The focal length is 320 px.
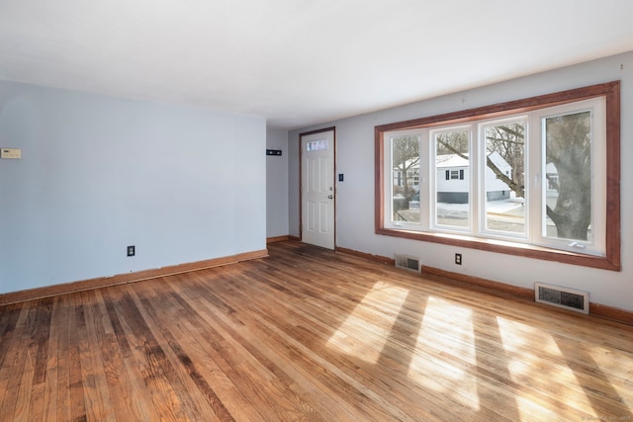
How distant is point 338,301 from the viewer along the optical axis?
10.7 ft

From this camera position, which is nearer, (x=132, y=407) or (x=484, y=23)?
(x=132, y=407)

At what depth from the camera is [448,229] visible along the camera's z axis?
4211mm

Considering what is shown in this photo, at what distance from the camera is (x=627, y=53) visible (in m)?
2.68

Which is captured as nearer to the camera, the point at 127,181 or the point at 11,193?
the point at 11,193

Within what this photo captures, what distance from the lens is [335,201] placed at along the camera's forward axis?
5.60m

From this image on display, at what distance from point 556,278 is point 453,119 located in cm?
206

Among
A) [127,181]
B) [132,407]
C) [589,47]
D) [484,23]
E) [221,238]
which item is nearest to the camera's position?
[132,407]

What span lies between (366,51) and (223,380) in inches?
104

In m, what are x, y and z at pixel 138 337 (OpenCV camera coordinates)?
(-1.43, 1.02, 2.55)

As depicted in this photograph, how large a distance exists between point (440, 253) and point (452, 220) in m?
0.47

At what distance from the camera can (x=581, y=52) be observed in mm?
2672

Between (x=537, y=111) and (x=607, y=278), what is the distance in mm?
1729

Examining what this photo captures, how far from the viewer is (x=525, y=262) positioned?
3326mm

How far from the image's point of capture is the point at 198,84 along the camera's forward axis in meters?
3.43

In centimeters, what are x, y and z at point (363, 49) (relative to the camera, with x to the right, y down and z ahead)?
(38, -130, 256)

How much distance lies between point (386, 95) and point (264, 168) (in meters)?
2.32

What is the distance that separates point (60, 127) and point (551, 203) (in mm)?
5369

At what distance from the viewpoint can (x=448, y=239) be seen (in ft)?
13.0

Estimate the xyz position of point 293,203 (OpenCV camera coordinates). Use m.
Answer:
(-0.49, -0.17, 6.62)

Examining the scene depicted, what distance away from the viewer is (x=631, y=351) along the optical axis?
7.45ft

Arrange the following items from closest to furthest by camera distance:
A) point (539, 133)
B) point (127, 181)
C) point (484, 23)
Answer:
point (484, 23)
point (539, 133)
point (127, 181)

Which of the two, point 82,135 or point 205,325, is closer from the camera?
point 205,325
